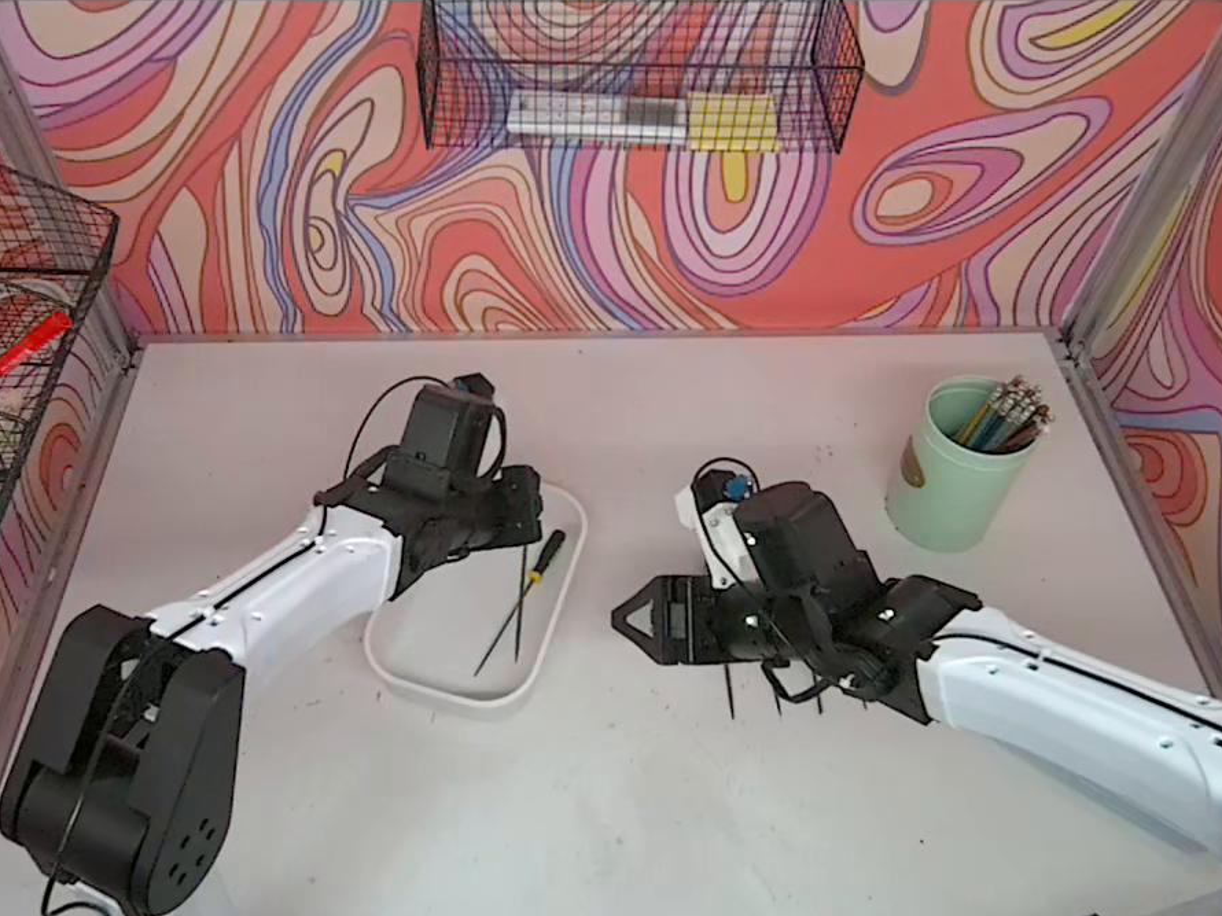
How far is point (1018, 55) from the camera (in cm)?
100.4
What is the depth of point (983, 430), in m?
0.958
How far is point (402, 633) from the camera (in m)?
0.971
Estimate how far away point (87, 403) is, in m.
1.205
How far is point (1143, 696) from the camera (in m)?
0.507
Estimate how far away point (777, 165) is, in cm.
110.2
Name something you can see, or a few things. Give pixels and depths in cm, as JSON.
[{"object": "yellow box in basket", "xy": [713, 111], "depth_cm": 92.7}, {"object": "coloured pencils bundle", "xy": [1011, 416], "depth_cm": 91.7}, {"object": "clear tube in basket", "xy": [648, 120], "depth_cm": 83.5}, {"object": "green pencil cup", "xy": [946, 492], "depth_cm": 98.9}]
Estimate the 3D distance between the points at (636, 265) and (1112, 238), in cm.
54.7
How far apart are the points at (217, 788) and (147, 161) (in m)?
0.808
